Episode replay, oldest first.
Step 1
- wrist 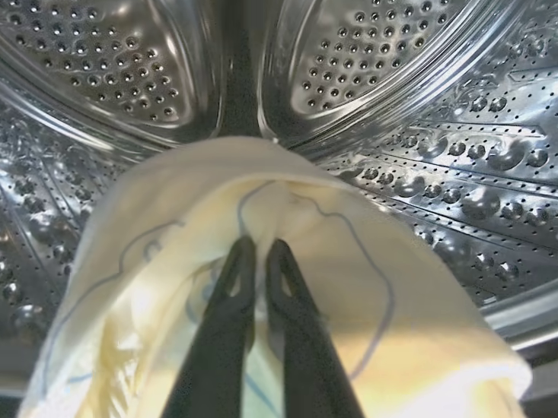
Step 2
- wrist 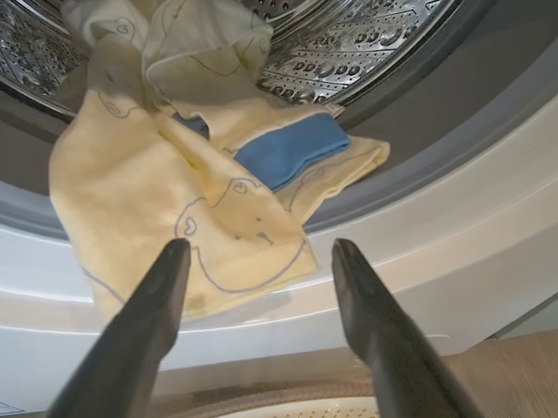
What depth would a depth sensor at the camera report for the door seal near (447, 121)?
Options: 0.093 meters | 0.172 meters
0.172 meters
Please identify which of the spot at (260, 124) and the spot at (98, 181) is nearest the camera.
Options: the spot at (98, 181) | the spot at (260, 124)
the spot at (98, 181)
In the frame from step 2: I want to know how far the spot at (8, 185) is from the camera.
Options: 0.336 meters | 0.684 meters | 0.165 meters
0.165 meters
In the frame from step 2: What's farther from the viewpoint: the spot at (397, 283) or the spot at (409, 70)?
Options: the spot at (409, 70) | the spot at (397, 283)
the spot at (397, 283)
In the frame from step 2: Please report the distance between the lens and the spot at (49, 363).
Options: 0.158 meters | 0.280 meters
0.280 meters
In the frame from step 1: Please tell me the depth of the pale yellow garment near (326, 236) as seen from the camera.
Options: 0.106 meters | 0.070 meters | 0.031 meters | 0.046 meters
0.106 meters
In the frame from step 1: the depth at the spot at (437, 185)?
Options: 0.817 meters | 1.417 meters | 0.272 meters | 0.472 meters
0.272 meters
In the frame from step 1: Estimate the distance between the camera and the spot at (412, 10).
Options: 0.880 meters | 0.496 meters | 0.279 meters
0.279 meters
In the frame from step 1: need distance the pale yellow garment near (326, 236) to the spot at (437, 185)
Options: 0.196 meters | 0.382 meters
0.196 meters
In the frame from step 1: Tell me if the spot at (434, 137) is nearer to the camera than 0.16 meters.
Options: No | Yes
No
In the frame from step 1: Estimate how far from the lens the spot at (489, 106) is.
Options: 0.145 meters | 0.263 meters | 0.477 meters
0.263 meters
